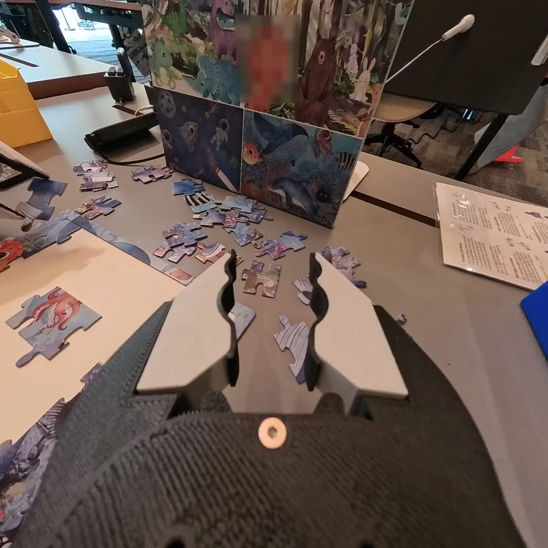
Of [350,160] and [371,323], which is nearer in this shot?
[371,323]

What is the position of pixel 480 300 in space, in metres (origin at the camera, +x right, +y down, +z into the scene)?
(0.227, 0.030, 0.253)

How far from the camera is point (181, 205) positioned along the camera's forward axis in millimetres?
331

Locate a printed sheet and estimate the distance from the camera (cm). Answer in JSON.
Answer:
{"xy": [492, 234], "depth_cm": 32.7}

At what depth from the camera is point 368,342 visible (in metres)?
0.076

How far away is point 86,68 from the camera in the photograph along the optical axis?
2.204 ft

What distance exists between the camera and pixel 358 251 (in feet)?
0.963

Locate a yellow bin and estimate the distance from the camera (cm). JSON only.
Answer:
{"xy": [17, 118], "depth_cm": 39.0}

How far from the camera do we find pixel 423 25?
8.30 inches

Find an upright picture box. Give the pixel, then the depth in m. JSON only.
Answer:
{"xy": [267, 148], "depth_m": 0.298}

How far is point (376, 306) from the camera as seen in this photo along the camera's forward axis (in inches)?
3.56

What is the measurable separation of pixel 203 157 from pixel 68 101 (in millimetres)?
521

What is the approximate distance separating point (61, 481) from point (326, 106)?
31.0 cm

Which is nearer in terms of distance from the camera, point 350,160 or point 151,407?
point 151,407

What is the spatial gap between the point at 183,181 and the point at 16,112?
1.017 ft

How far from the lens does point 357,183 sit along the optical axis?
0.393 metres

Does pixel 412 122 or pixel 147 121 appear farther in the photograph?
pixel 412 122

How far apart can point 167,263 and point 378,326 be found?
24.1cm

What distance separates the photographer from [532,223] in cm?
35.1

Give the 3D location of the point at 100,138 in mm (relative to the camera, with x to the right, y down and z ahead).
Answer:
(-291, -227, 384)
